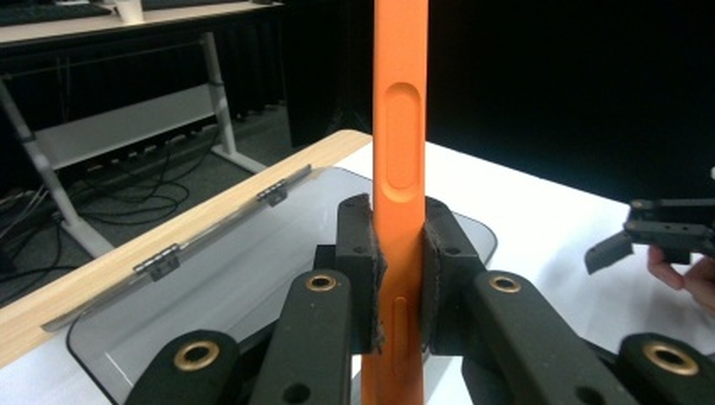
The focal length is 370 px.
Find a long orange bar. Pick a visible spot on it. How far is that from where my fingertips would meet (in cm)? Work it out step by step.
Where the fingertips would meet: pixel (388, 226), depth ≈ 11.4 cm
Long orange bar: pixel (390, 367), depth ≈ 9.0 cm
Forward = object depth − fingertip depth = 9.0 − 11.4 = -2.4 cm
Right of the fingertips ≈ -0.1 cm
Down from the fingertips ≈ 3.3 cm
Straight-line distance = √(forward² + right² + down²) = √((-2.4)² + (-0.1)² + 3.3²) = 4.1 cm
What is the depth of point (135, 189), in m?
1.698
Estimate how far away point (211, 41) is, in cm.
148.8
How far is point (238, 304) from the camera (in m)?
0.326
